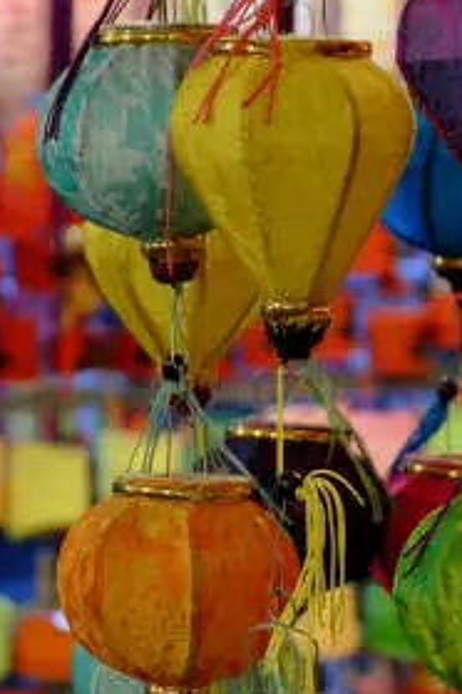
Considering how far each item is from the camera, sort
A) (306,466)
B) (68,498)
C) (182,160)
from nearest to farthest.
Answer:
(182,160), (306,466), (68,498)

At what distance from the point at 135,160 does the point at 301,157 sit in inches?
3.1

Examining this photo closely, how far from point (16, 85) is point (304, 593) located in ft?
6.04

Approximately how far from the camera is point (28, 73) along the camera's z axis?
2540 millimetres

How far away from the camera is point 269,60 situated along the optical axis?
711 millimetres

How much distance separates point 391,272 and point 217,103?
2.12 m

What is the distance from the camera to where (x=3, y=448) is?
264cm

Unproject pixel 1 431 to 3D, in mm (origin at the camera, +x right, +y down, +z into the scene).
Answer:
(-338, 124, 2965)

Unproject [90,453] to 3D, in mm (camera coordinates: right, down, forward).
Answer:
(-189, 144, 2714)

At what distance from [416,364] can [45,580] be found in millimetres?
611

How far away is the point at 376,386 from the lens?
2843mm

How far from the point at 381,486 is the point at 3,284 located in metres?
1.93

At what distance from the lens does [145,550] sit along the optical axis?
0.77m

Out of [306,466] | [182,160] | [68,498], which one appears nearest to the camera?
[182,160]

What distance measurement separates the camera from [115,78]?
774mm

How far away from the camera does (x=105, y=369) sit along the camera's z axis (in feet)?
8.98

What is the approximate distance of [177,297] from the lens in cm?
78

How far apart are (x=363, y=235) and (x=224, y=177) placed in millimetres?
67

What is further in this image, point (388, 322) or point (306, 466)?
point (388, 322)

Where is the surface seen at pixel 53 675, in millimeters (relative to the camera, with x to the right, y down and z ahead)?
(-239, 441, 2698)

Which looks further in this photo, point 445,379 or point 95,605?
point 445,379

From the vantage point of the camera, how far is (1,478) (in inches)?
103

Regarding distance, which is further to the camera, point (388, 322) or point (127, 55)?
point (388, 322)
